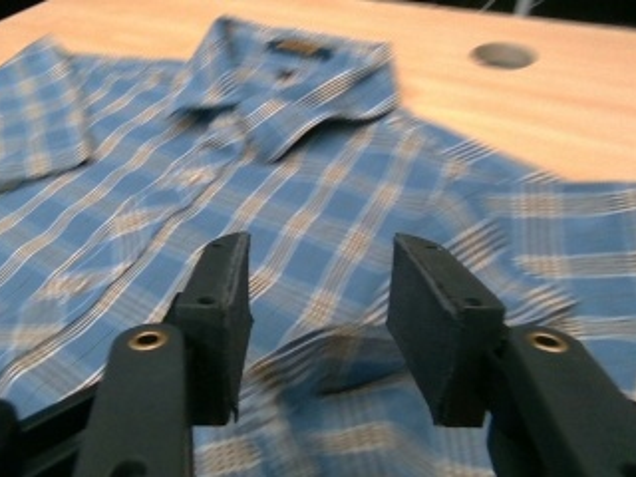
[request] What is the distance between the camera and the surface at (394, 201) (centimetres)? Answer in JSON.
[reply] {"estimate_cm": 24.9}
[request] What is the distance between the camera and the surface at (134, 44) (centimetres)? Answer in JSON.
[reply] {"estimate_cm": 42.0}
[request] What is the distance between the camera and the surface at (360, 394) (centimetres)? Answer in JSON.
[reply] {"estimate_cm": 17.6}
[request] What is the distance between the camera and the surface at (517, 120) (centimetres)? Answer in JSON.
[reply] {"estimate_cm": 30.8}
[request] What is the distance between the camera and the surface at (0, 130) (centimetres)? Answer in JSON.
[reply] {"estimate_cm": 30.7}
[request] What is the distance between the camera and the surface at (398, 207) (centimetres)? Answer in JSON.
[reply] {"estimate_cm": 24.6}
